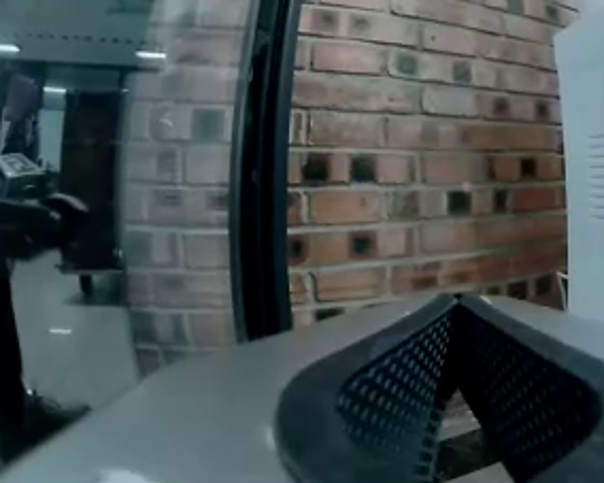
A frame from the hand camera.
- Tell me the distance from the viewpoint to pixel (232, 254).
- about 347 mm
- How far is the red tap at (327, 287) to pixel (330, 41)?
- not found
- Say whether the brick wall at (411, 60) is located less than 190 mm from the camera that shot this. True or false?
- false
